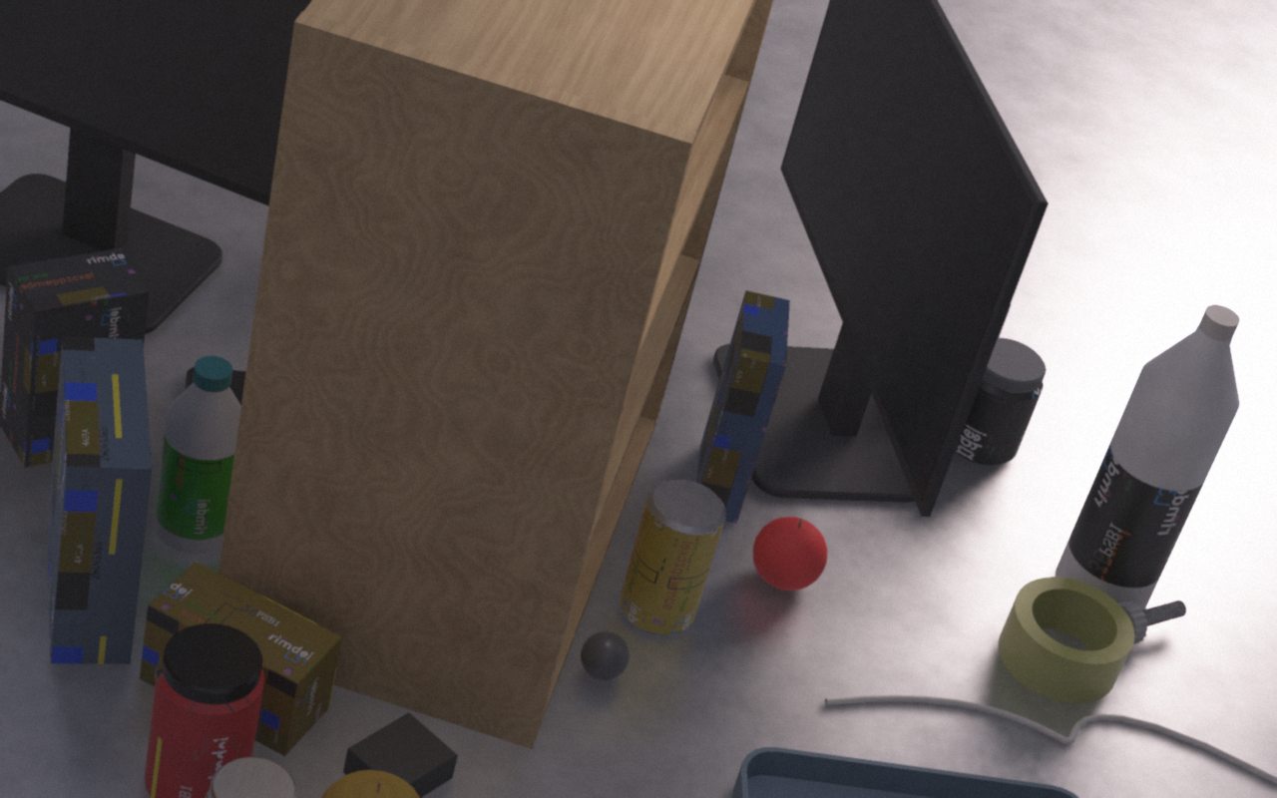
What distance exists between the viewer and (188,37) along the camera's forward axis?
204.6 centimetres

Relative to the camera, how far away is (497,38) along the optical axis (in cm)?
156.7

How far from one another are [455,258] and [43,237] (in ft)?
2.467

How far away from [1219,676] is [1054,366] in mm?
438

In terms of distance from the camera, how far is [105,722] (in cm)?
178.3

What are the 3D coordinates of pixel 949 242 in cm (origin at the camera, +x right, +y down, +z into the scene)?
(25.7, -12.9, 196.1)

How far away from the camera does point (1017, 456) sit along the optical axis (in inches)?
90.08

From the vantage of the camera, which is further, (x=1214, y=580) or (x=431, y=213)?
(x=1214, y=580)

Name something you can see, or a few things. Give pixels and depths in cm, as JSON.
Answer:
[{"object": "jar", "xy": [203, 708], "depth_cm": 165.6}, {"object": "box", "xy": [39, 328], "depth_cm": 189.6}]

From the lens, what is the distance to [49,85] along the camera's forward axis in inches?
83.70

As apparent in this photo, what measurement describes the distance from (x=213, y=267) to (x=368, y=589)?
557 millimetres

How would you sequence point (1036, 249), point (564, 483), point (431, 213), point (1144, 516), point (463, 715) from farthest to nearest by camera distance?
point (1036, 249)
point (1144, 516)
point (463, 715)
point (564, 483)
point (431, 213)

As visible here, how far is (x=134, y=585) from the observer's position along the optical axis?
178.2 cm

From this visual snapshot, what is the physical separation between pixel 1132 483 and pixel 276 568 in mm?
740

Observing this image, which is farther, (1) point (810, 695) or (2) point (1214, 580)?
(2) point (1214, 580)

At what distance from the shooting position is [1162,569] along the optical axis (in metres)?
2.109

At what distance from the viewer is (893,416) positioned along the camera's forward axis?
2.062 metres

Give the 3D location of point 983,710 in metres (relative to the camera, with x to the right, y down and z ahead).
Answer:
(0.289, 0.262, 1.993)
